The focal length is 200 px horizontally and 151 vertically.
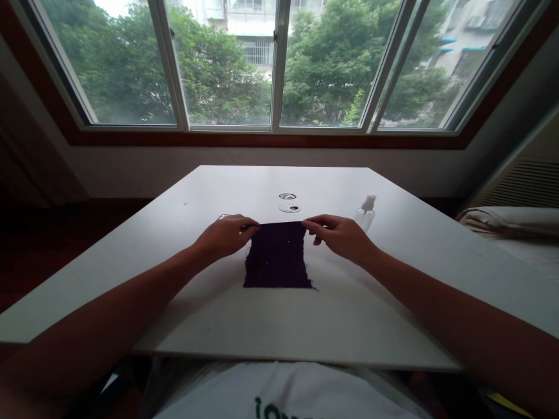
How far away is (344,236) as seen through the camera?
0.34m

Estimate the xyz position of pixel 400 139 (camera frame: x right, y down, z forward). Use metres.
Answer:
(0.998, -0.778, 1.767)

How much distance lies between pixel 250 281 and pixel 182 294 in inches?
4.56

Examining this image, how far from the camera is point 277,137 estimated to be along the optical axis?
1.60 m

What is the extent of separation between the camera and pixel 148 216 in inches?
21.94

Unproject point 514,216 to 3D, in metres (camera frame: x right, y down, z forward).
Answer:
(1.242, 0.048, 1.196)

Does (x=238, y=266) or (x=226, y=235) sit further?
(x=238, y=266)

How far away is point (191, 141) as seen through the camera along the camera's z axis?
5.416 feet

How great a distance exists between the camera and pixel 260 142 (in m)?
1.71

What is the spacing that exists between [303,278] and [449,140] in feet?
7.37

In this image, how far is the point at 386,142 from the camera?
179.6 cm

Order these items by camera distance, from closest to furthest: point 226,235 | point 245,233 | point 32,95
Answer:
1. point 226,235
2. point 245,233
3. point 32,95

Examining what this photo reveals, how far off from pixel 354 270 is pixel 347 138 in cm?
158.2

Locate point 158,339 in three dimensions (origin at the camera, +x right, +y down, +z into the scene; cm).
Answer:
(-16.2, 23.1, 25.7)

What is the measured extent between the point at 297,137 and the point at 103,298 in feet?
5.56

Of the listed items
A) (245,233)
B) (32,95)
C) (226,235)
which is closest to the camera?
(226,235)

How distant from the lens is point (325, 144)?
1.75 m

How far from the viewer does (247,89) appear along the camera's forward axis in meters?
6.85

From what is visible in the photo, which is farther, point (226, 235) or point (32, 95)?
point (32, 95)

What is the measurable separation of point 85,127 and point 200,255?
6.652 feet

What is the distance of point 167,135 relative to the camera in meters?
1.53

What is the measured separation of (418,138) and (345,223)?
1939 millimetres
